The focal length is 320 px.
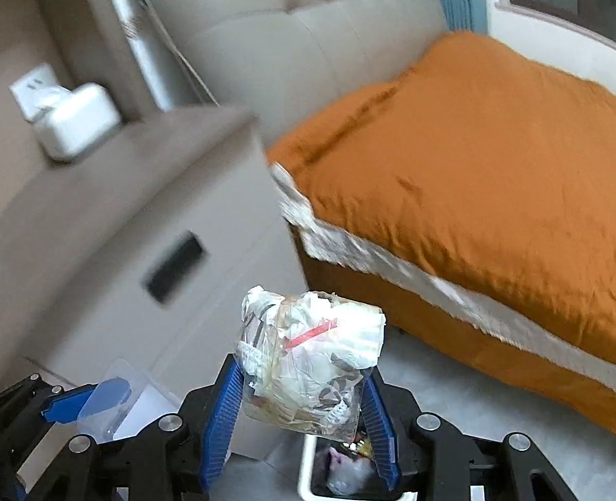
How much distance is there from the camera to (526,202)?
20.41 inches

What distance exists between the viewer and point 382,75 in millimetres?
905

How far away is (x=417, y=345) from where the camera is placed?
89.6 cm

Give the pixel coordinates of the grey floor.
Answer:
(574,450)

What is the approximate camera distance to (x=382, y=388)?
8.9 centimetres

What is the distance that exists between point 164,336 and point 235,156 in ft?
0.694

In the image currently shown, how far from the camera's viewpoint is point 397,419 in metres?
0.074

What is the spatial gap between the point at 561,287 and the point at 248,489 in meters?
0.901

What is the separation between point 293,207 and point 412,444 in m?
0.599

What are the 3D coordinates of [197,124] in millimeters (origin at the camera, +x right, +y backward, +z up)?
(-115, -305, 137)

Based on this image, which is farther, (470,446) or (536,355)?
(536,355)

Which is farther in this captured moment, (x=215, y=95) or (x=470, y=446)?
(x=215, y=95)

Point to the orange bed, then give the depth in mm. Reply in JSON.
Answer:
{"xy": [531, 165], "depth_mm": 581}

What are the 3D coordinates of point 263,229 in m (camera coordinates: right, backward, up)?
(-0.058, -0.407, 0.027)

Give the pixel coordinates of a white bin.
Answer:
[351,494]

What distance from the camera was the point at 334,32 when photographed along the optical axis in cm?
69.4

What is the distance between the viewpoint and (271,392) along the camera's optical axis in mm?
99

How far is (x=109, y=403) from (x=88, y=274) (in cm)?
12.8

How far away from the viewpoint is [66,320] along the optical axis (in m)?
0.206

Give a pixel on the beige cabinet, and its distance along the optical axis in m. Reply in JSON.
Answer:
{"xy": [136, 236], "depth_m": 0.251}

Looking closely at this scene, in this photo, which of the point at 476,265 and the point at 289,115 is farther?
the point at 289,115
